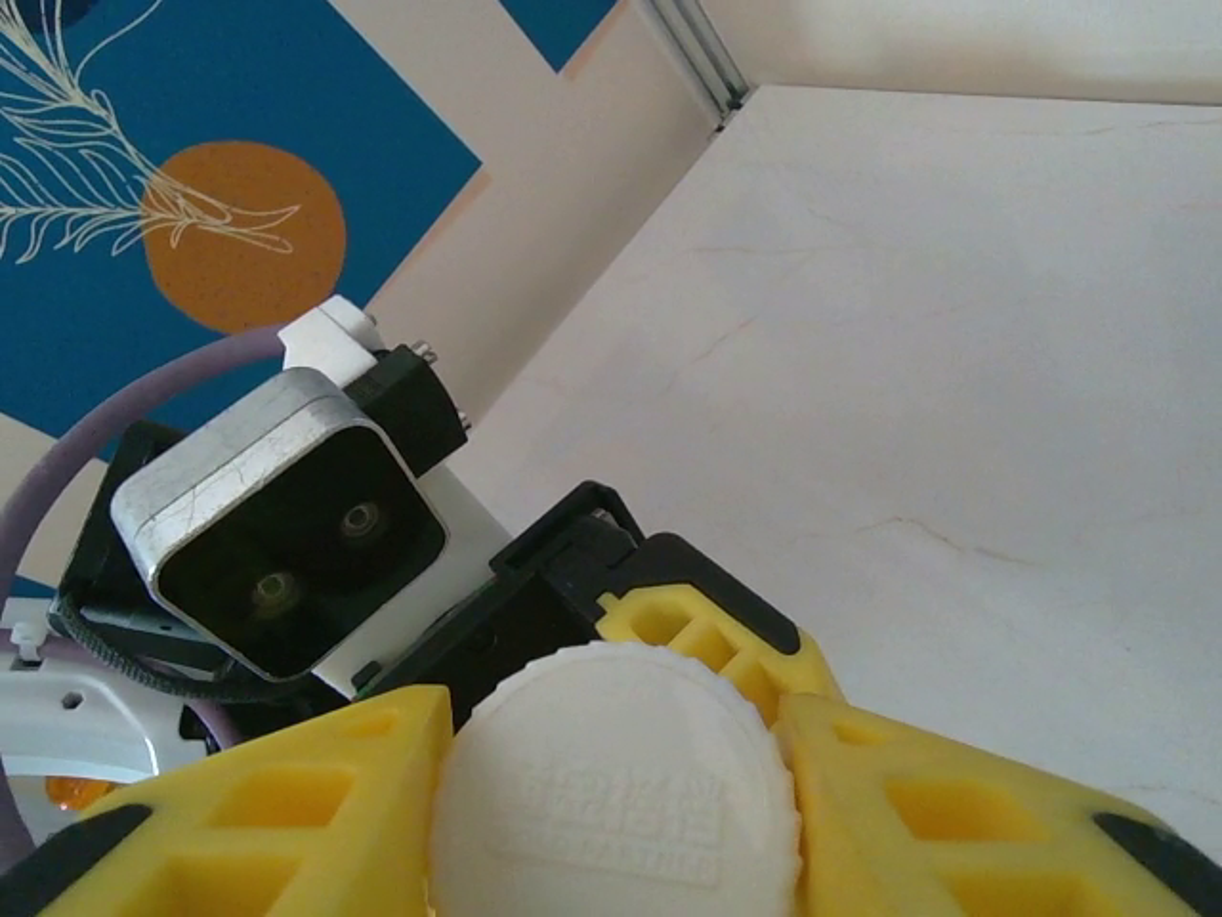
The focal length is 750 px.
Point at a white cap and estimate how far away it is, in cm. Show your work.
Location: (617, 784)
Endpoints: (442, 779), (791, 779)
Span in pixels = 791 - 442 = 349 px
True span ≈ 3.7 cm
Distance from the camera = focal length · true span / span in pixels = 750 · 3.7 / 349 = 8.0 cm
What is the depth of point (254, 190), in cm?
60.4
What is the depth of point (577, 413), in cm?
62.9
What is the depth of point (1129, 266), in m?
0.40
